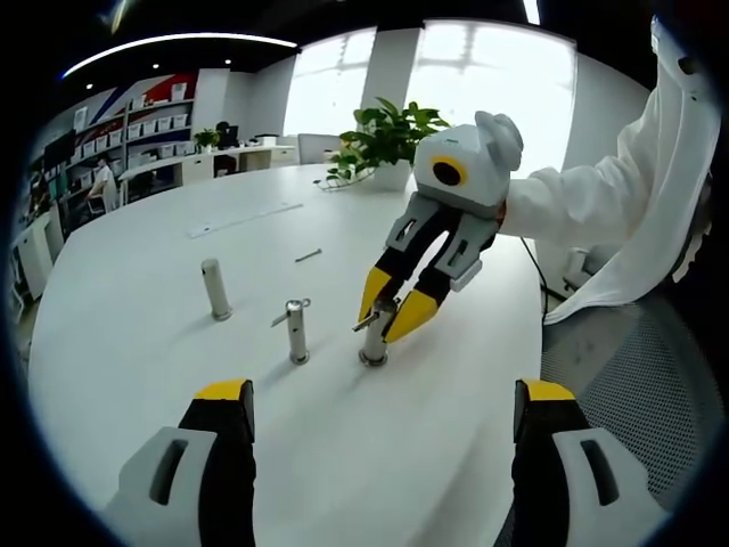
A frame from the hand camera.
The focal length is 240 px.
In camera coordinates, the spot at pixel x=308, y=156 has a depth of 1498 mm.
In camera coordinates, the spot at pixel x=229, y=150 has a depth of 2342 mm.
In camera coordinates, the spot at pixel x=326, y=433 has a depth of 148 mm.
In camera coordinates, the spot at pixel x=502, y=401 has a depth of 190 mm.
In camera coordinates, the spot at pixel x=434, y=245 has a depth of 474 mm.
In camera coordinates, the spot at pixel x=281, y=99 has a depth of 3200 mm.
